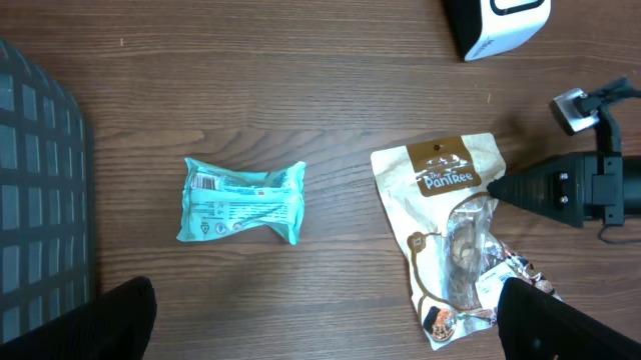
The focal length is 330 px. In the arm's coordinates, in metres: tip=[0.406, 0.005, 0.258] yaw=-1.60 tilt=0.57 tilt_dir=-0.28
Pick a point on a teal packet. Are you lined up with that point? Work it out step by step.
Teal packet: pixel (234, 201)
Spot straight below the gripper: (283, 236)
Error right in the image ≈ -0.048 m
Error up in the image ≈ 0.035 m
Image right, in the arm's axes = (cos(yaw), sin(yaw)) = (cos(-1.60), sin(-1.60)) = (-0.029, -1.000)
Image up, in the arm's axes = (-sin(yaw), cos(yaw)) = (1.000, -0.029)
Move = error right × image right + error up × image up = -0.048 × (-0.029, -1.000) + 0.035 × (1.000, -0.029) = (0.036, 0.047) m
New position = tip + move = (0.406, 0.005) + (0.036, 0.047) = (0.442, 0.052) m
Distance to move = √(0.036² + 0.047²) = 0.059 m
Lined up (within 0.02 m)? 0.059 ≥ 0.02, so no
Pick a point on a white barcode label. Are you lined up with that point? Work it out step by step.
White barcode label: pixel (491, 281)
Spot straight below the gripper: (283, 236)
Error right in the image ≈ 0.250 m
Error up in the image ≈ -0.055 m
Image right, in the arm's axes = (cos(yaw), sin(yaw)) = (cos(-1.60), sin(-1.60)) = (-0.029, -1.000)
Image up, in the arm's axes = (-sin(yaw), cos(yaw)) = (1.000, -0.029)
Move = error right × image right + error up × image up = 0.250 × (-0.029, -1.000) + (-0.055) × (1.000, -0.029) = (-0.062, -0.248) m
New position = tip + move = (0.406, 0.005) + (-0.062, -0.248) = (0.344, -0.243) m
Distance to move = √((-0.062)² + (-0.248)²) = 0.256 m
Lined up (within 0.02 m)? 0.256 ≥ 0.02, so no
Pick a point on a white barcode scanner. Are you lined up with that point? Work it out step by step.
White barcode scanner: pixel (495, 24)
Spot straight below the gripper: (283, 236)
Error right in the image ≈ 0.218 m
Error up in the image ≈ 0.229 m
Image right, in the arm's axes = (cos(yaw), sin(yaw)) = (cos(-1.60), sin(-1.60)) = (-0.029, -1.000)
Image up, in the arm's axes = (-sin(yaw), cos(yaw)) = (1.000, -0.029)
Move = error right × image right + error up × image up = 0.218 × (-0.029, -1.000) + 0.229 × (1.000, -0.029) = (0.223, -0.225) m
New position = tip + move = (0.406, 0.005) + (0.223, -0.225) = (0.629, -0.220) m
Distance to move = √(0.223² + (-0.225)²) = 0.317 m
Lined up (within 0.02 m)? 0.317 ≥ 0.02, so no
